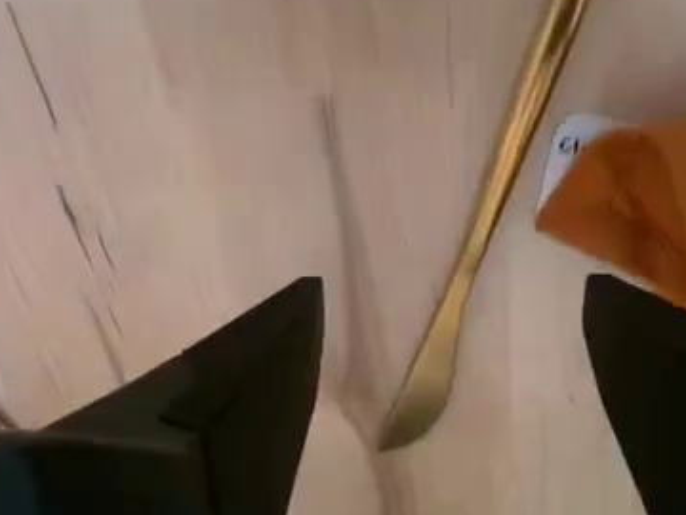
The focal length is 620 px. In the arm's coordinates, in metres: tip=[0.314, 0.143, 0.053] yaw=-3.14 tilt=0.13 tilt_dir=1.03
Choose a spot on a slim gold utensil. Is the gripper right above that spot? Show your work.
Slim gold utensil: pixel (523, 136)
Spot straight below the gripper: (458, 177)
Offset right in the picture ≈ 0.015 m
Offset up in the picture ≈ 0.012 m
Picture right, in the arm's axes = (cos(yaw), sin(yaw)) = (cos(-3.14), sin(-3.14)) = (-1.000, -0.002)
Picture up, in the arm's axes = (-sin(yaw), cos(yaw)) = (0.002, -1.000)
Move = offset right × picture right + offset up × picture up = 0.015 × (-1.000, -0.002) + 0.012 × (0.002, -1.000) = (-0.015, -0.012) m
Target = tip + move = (0.314, 0.143) + (-0.015, -0.012) = (0.299, 0.131) m
Distance to move = √((-0.015)² + (-0.012)²) = 0.019 m
Lined up (within 0.02 m)? 0.019 < 0.02, so yes
